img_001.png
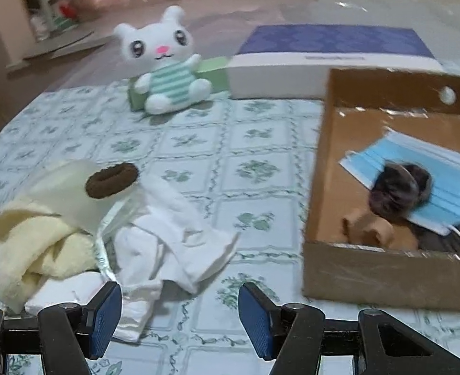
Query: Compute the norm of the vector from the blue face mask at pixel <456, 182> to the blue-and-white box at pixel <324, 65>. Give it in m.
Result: About 0.29 m
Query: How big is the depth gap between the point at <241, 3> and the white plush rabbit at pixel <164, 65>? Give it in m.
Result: About 0.93 m
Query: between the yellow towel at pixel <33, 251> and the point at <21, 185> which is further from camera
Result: The point at <21, 185>
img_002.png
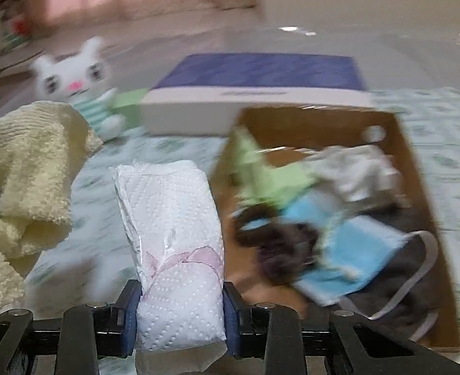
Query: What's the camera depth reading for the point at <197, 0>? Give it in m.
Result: About 1.88 m
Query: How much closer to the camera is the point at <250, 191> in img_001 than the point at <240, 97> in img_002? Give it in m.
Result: 0.13 m
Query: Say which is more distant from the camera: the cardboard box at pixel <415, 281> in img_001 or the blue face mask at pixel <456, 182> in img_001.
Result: The blue face mask
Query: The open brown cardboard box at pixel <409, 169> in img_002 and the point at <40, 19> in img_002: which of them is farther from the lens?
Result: The point at <40, 19> in img_002
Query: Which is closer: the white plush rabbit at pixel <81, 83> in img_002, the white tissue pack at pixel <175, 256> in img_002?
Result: The white tissue pack
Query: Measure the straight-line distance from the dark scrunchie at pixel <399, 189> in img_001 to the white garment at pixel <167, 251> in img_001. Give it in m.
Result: About 0.22 m
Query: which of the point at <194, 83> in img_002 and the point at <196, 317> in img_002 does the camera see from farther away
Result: The point at <194, 83> in img_002
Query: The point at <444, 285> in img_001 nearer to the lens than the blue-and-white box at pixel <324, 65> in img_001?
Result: Yes
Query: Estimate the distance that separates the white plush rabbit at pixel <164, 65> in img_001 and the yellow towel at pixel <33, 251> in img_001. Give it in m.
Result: About 0.38 m
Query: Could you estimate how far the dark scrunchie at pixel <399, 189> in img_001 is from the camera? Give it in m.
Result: About 0.31 m
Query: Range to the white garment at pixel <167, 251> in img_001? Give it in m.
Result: About 0.29 m
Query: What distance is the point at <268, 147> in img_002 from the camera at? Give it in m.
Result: About 0.50 m
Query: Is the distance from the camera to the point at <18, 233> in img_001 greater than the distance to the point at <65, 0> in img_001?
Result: No
